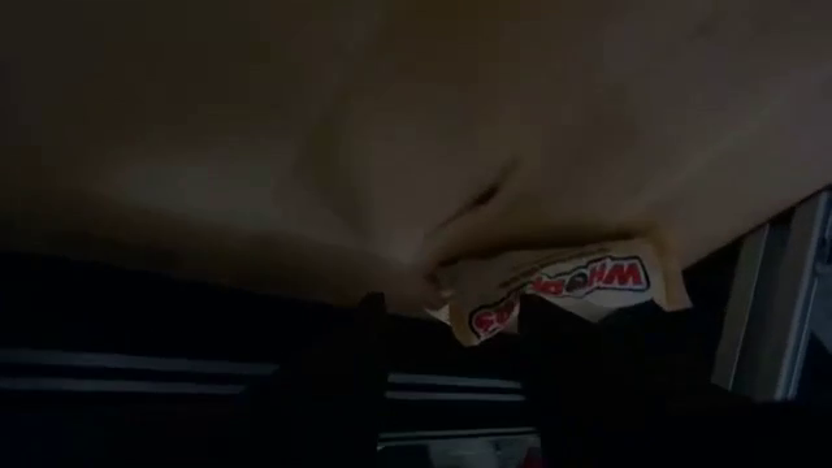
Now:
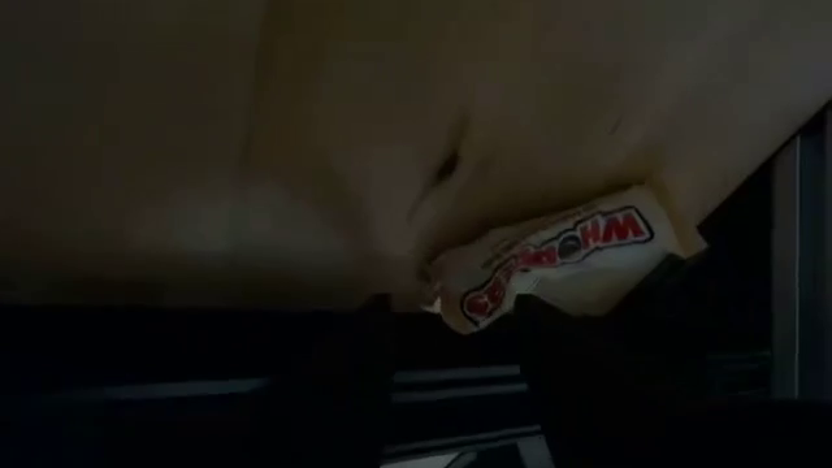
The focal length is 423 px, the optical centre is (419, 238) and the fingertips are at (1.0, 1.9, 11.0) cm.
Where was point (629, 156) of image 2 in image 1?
[642, 211]
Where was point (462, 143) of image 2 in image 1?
[505, 180]
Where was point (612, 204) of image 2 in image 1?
[622, 252]
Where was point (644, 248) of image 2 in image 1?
[637, 296]
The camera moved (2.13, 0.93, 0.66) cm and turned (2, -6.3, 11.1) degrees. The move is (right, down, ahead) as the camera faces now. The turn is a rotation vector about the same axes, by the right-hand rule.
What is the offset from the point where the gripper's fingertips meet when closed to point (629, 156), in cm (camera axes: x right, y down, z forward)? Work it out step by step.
In image 1: (642, 211)
Lens distortion: small
With the camera's turn undone = (642, 211) rotated by (-2, 6.3, -11.1) degrees = (695, 175)
Parallax in x = 695 - 629 = 66 px
Pixels from centre = 695 - 419 = 276 px
Depth = (focal length * move right - pixels from centre * move ahead) / parallax = (423 * 2.13 - 276 * 0.66) / 66 = (900.99 - 182.16) / 66 = 718.83 / 66 = 10.9 cm
Right of the camera = (x - centre x) * depth / focal length = (629 - 419) * 10.9 / 423 = 5.4 cm
Down from the camera = (y - centre y) * depth / focal length = (156 - 238) * 10.9 / 423 = -2.1 cm
From the fingertips = (right, down, depth) - fingertips = (5.4, -2.1, 10.9) - (1.0, 1.9, 11.0) = (4.4, -4.0, -0.1) cm
Would closing now pinch that exact spot? no
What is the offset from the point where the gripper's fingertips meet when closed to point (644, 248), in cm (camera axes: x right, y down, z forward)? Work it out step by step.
In image 1: (637, 296)
Lens distortion: small
With the camera's turn undone = (637, 296) rotated by (-2, 6.3, -11.1) degrees = (710, 265)
Parallax in x = 710 - 644 = 66 px
Pixels from centre = 710 - 419 = 291 px
Depth = (focal length * move right - pixels from centre * move ahead) / parallax = (423 * 2.13 - 291 * 0.66) / 66 = (900.99 - 192.06) / 66 = 708.93 / 66 = 10.7 cm
Right of the camera = (x - centre x) * depth / focal length = (644 - 419) * 10.7 / 423 = 5.7 cm
Down from the camera = (y - centre y) * depth / focal length = (248 - 238) * 10.7 / 423 = 0.3 cm
From the fingertips = (right, down, depth) - fingertips = (5.7, 0.3, 10.7) - (1.0, 1.9, 11.0) = (4.7, -1.6, -0.3) cm
Would closing now pinch that exact spot? maybe
